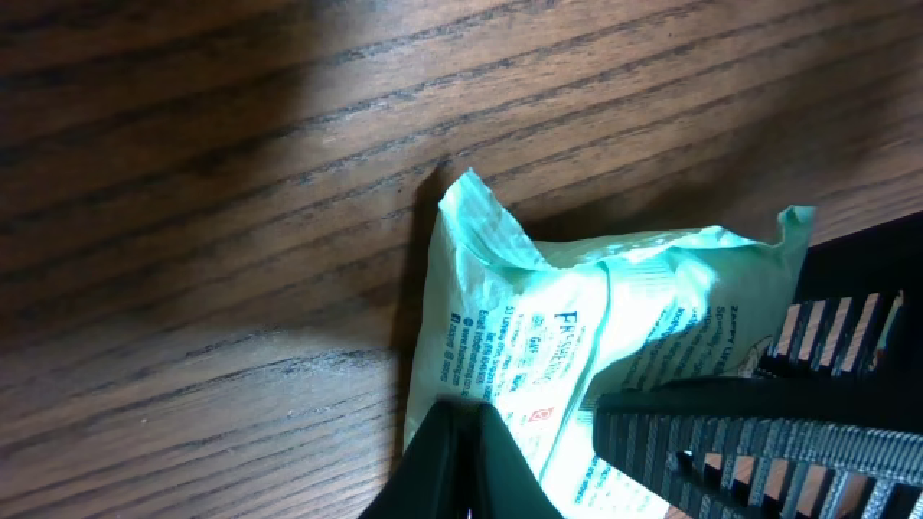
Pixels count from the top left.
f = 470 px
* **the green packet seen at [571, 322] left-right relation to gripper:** right
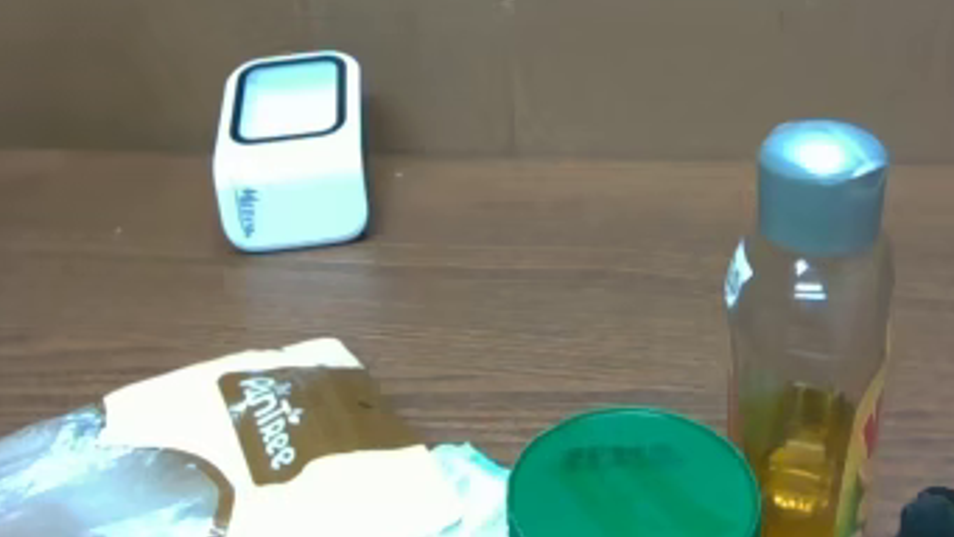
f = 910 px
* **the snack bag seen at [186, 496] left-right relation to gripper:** left
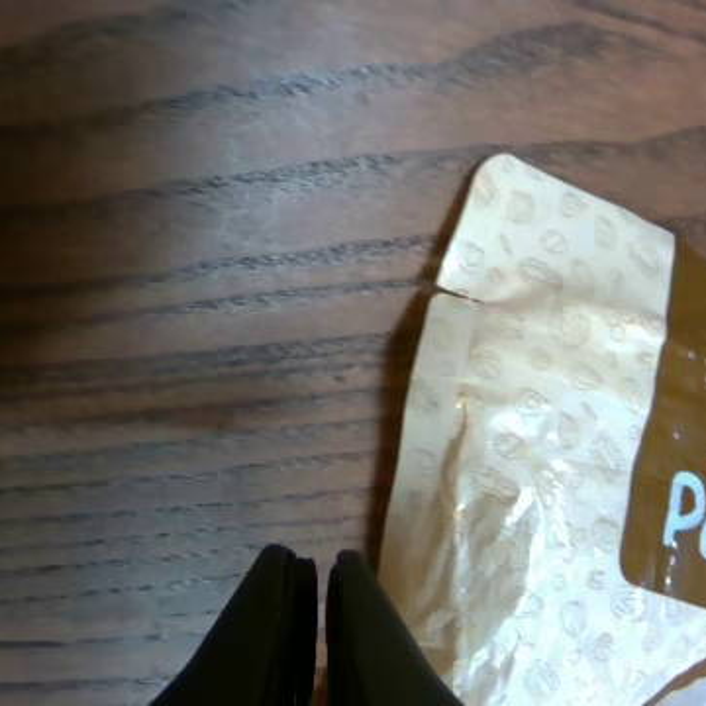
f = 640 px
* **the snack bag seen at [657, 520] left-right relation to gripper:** right
